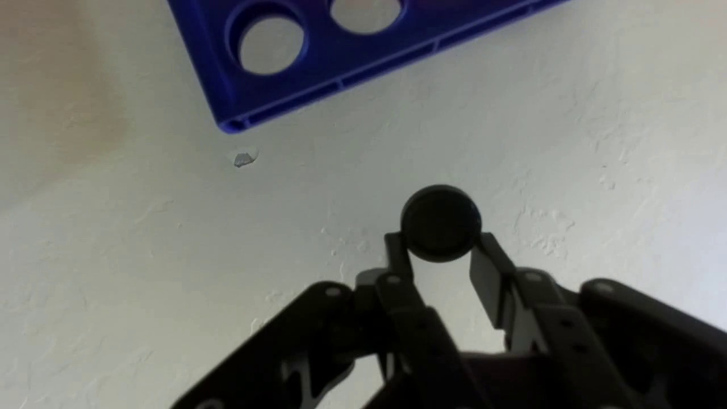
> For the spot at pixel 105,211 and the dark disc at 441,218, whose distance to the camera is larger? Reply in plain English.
The spot at pixel 105,211.
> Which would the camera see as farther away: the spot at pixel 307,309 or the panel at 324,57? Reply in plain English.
I think the panel at 324,57.
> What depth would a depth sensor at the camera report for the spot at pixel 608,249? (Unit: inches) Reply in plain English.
The depth is 12.0in.
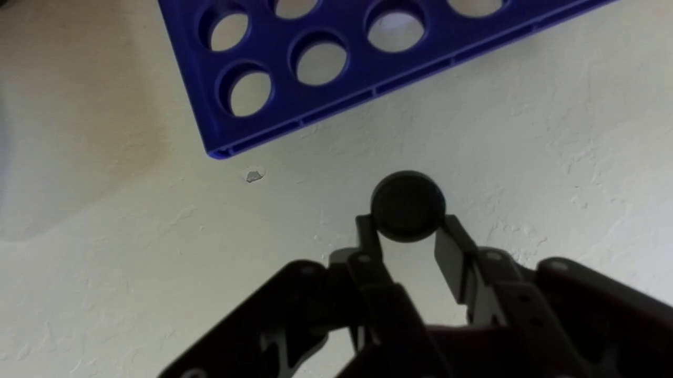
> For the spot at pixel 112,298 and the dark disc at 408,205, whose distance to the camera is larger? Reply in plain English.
The spot at pixel 112,298.
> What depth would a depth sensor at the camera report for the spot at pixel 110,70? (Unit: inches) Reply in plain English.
The depth is 13.8in.
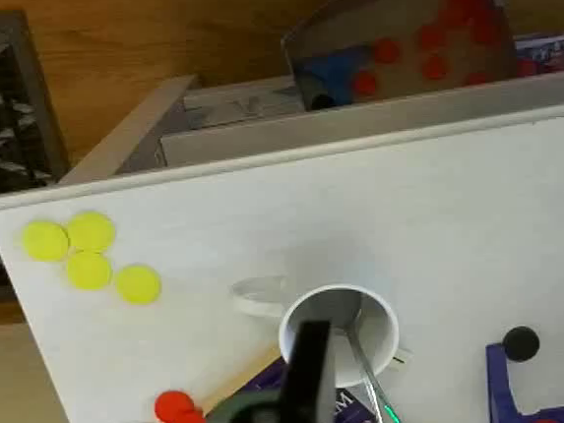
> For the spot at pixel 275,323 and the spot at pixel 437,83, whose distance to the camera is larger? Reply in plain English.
The spot at pixel 437,83.
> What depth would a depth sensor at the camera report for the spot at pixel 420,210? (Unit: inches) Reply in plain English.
The depth is 22.0in.
